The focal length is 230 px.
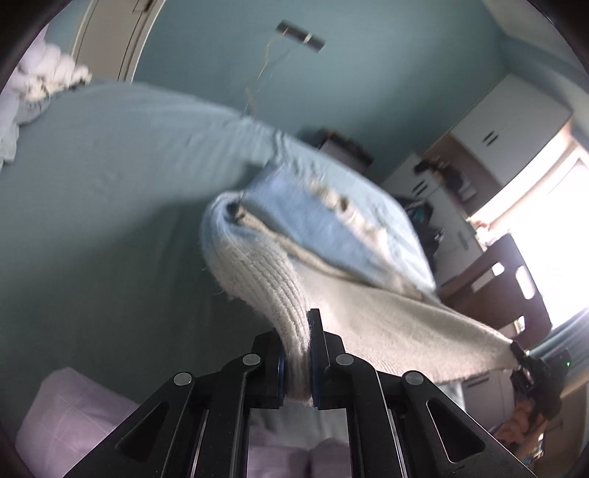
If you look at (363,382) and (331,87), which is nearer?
(363,382)

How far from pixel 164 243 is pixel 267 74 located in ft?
4.904

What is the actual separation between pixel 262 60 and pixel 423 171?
154.8cm

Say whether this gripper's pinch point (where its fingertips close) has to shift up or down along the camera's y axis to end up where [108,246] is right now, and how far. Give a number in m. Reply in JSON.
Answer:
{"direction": "up", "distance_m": 0.045}

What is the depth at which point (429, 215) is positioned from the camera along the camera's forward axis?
4.912 feet

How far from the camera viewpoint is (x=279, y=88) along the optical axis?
130.3 cm

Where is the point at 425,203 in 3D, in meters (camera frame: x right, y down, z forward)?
(0.947, -0.369, 1.469)

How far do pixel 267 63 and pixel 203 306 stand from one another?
62.91 inches

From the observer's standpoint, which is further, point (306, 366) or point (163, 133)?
point (163, 133)

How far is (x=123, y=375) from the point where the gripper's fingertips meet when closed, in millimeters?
268

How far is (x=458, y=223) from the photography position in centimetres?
128.7

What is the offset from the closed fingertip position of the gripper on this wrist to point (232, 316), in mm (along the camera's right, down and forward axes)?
(-106, 66, 213)

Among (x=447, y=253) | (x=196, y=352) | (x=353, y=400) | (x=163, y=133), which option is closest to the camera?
(x=353, y=400)

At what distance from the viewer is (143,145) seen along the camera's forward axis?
0.412 metres

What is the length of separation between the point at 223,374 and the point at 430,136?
238.1 centimetres

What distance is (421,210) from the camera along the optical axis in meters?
1.471

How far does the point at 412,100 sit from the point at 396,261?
158.9cm

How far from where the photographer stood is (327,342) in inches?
3.59

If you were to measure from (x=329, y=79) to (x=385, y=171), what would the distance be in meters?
1.067

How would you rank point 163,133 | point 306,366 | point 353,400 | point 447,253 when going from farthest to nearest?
1. point 447,253
2. point 163,133
3. point 306,366
4. point 353,400

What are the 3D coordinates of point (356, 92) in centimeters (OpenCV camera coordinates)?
(44.7, -122.8, 137.2)

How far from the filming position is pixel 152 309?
277 millimetres

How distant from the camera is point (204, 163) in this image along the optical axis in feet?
1.647

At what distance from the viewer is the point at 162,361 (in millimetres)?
245

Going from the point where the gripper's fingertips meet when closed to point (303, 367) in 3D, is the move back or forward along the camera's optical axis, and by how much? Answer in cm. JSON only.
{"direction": "back", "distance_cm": 4.6}

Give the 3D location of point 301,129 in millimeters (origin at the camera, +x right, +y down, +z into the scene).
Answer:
(26, -981, 1599)

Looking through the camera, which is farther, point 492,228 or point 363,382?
point 492,228
